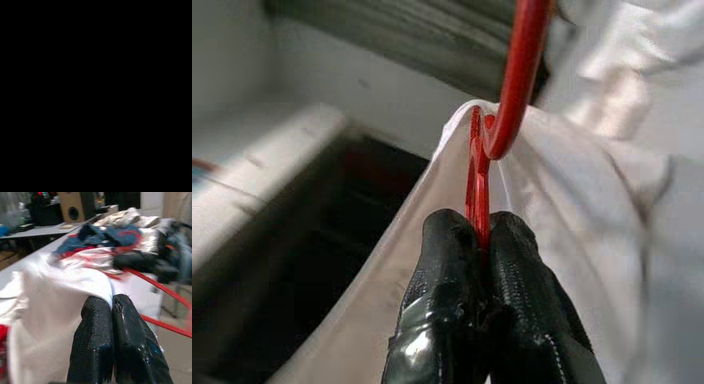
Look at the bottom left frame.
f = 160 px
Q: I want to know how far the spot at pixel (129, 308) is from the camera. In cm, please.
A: ~7.5 cm
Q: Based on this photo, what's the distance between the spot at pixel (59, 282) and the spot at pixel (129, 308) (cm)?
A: ~5.3 cm
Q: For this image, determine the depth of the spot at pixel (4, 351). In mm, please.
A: ~294 mm
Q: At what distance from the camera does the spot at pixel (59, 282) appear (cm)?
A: ~10.8 cm
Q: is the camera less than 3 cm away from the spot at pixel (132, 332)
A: No
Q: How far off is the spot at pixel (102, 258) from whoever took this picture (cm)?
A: ~53.9 cm
